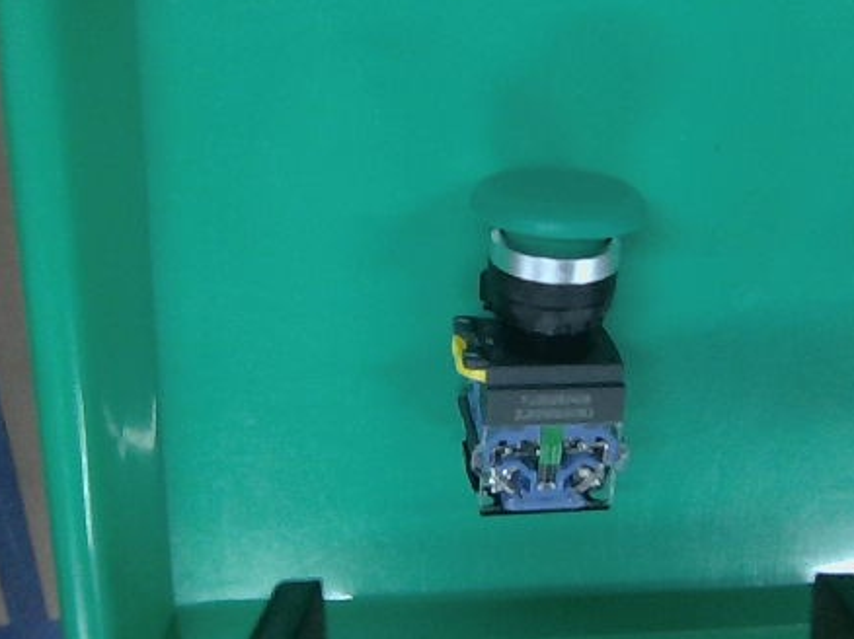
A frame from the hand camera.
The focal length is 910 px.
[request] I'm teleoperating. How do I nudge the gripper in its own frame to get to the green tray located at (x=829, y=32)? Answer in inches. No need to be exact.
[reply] right 3 inches, up 4 inches, forward 3 inches
